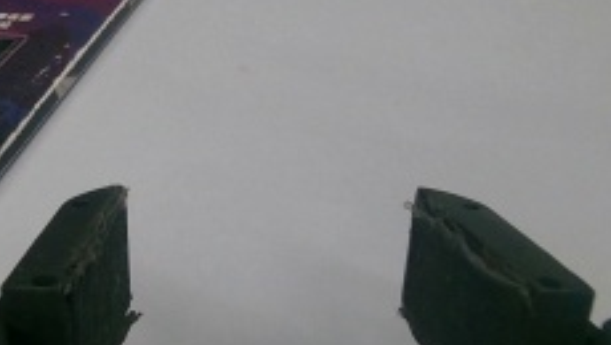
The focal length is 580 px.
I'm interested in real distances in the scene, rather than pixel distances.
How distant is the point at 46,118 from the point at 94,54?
0.123 feet

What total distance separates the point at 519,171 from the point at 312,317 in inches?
3.49

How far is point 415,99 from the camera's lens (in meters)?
0.22

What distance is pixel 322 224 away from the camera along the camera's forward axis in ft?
0.55

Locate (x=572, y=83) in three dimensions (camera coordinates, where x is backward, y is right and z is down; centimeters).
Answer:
(-23.2, 9.7, -3.2)

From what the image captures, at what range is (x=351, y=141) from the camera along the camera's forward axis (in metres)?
0.20

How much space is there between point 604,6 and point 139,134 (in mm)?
213

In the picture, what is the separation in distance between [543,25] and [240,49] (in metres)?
0.13

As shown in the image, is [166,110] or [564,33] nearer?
[166,110]

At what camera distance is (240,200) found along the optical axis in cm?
17.2

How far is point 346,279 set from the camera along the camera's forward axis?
0.509 feet

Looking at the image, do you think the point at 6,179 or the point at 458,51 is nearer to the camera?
the point at 6,179

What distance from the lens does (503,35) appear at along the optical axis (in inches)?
9.95

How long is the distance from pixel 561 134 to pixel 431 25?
0.244 feet

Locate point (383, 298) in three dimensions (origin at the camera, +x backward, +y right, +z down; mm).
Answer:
(-152, 20, 33)

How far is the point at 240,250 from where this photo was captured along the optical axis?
15.8 cm

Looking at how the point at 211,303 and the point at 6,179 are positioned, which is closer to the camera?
the point at 211,303

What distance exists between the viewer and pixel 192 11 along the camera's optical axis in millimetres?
248

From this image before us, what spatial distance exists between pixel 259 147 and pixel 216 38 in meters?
0.07

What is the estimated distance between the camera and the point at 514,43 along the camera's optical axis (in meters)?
0.25

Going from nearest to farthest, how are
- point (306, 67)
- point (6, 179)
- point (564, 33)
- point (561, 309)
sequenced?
point (561, 309)
point (6, 179)
point (306, 67)
point (564, 33)

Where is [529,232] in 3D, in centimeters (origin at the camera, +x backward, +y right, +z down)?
(-17.4, 6.3, 1.7)

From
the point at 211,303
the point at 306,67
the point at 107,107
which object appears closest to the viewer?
the point at 211,303
